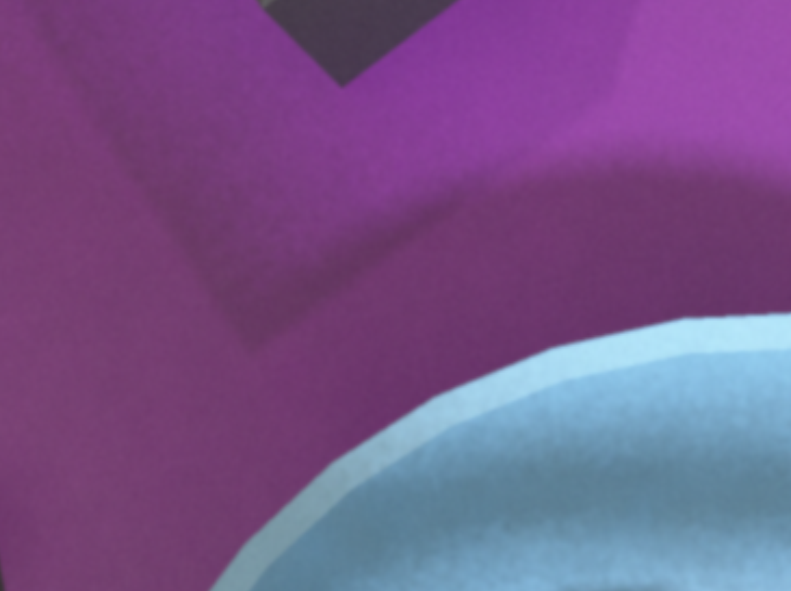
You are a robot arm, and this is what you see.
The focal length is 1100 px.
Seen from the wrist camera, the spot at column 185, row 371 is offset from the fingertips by 4.0 cm to the left.
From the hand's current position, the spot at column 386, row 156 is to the left.
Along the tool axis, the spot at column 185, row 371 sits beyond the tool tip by 4.2 cm.
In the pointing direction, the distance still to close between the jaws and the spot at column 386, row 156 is 5.1 cm.
